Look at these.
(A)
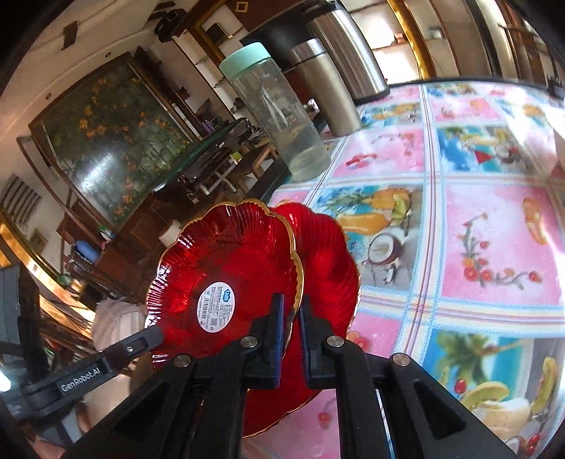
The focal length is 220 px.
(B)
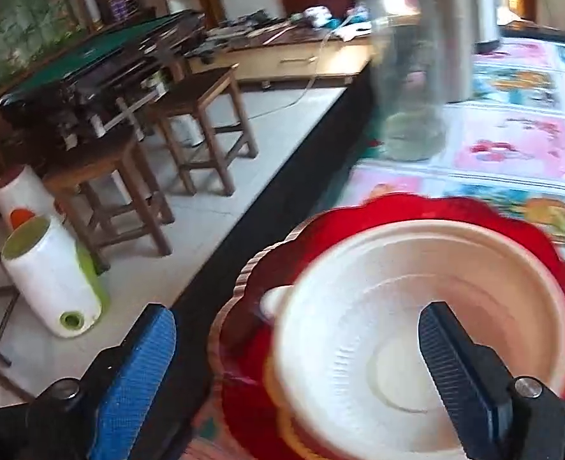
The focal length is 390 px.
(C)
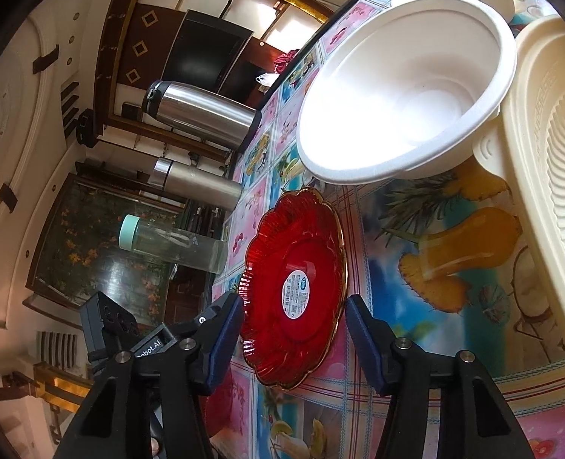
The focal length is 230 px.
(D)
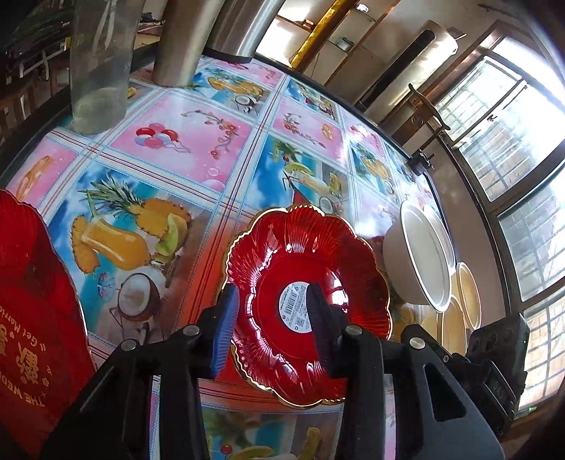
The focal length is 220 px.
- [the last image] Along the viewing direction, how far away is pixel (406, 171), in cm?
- The scene depth at pixel (406, 171) is 48.6cm.
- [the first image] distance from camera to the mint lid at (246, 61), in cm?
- The distance between the camera and the mint lid at (246, 61) comes out to 18.6cm.
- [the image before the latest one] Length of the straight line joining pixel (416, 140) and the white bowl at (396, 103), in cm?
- As the crow flies, pixel (416, 140) to the white bowl at (396, 103) is 4.0cm.
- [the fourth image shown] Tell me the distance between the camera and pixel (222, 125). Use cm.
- The camera is separated from pixel (222, 125) by 23.2cm.
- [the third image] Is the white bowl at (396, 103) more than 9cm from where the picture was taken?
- Yep
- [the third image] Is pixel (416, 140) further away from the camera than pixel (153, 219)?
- Nope
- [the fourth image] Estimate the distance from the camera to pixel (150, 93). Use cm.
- The scene depth at pixel (150, 93) is 20.6cm.
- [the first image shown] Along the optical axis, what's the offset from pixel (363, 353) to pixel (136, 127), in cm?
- Relative to pixel (363, 353), pixel (136, 127) is further back by 204.2cm.
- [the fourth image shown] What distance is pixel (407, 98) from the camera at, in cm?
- The depth of pixel (407, 98) is 120.8cm.
